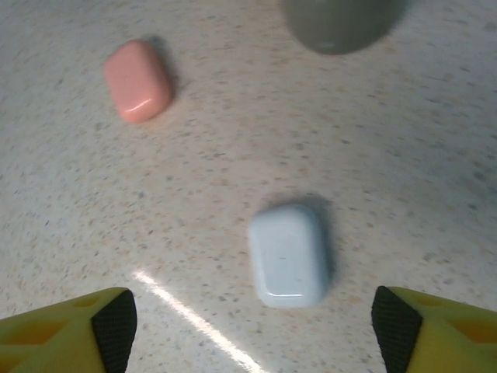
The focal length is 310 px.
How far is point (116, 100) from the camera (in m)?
0.222
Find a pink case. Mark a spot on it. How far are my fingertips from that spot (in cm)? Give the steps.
Where the fingertips would meet: at (254, 302), depth ≈ 9.3 cm
Pink case: at (138, 85), depth ≈ 21.5 cm
Ahead = object depth - fingertip depth = 21.5 - 9.3 = 12.2 cm
Right of the fingertips ≈ -8.0 cm
Down from the fingertips ≈ -10.9 cm
Distance = √(ahead² + right² + down²) = √(12.2² + (-8.0)² + (-10.9)²) = 18.2 cm
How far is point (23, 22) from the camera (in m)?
0.288
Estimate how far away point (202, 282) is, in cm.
20.9
